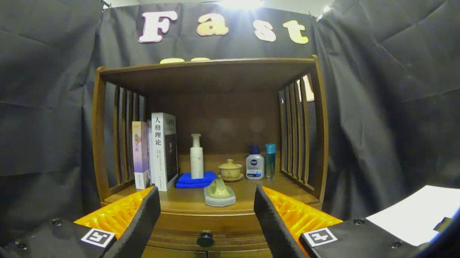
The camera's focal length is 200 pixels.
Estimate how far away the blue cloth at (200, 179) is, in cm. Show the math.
Actual span ~ 12.0 cm
Edge pixels: (177, 181), (216, 178)
Span in pixels = sqrt((216 - 177)**2 + (181 - 178)**2) = 39 px
Depth = focal length * actual span / span in pixels = 200 * 12.0 / 39 = 61.5 cm
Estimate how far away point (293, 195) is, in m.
0.43
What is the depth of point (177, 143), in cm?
74.5
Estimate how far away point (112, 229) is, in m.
0.07
